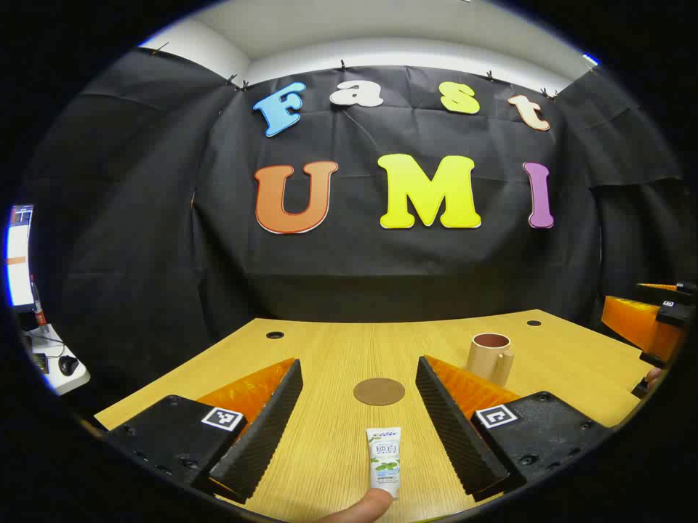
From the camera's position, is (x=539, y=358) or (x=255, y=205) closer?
(x=539, y=358)

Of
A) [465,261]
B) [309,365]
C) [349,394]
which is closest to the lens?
[349,394]

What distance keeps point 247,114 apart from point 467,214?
109.3 cm

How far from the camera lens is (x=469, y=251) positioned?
74.5 centimetres

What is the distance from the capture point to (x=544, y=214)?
699mm

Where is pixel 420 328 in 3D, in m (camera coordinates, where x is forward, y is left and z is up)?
(0.652, -0.215, -0.230)

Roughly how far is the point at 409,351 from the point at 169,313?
30.59 inches

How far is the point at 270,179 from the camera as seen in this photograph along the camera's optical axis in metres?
0.791

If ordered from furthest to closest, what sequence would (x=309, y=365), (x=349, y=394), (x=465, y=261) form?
(x=465, y=261) → (x=309, y=365) → (x=349, y=394)

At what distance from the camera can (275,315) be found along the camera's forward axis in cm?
77.0

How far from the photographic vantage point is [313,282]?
769 mm

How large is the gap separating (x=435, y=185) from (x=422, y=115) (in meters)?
0.410

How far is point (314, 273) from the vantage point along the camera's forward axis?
766 mm

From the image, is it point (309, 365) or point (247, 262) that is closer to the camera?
point (309, 365)

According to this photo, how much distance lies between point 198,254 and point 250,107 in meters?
0.822

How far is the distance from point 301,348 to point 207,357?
24.0 centimetres

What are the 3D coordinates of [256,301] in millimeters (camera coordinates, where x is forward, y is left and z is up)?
(775, 332, -161)

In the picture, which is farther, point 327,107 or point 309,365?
point 327,107

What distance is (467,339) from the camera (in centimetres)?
53.1

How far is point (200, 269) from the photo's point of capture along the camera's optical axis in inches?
28.96

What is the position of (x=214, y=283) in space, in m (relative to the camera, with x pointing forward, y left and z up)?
(0.757, 0.500, -0.089)

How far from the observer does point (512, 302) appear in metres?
0.727

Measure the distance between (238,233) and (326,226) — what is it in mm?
322
